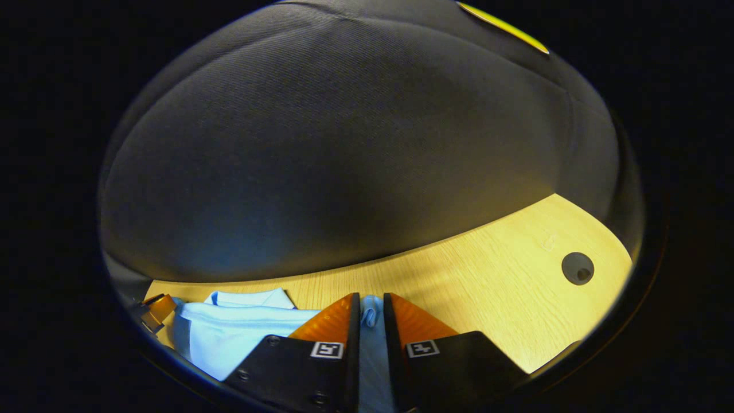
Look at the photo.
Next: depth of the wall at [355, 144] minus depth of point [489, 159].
-2.9 cm
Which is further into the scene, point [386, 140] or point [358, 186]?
point [358, 186]
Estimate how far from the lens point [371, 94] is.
8.4 cm
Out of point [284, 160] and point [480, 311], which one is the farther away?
point [480, 311]
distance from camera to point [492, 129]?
11.1 cm
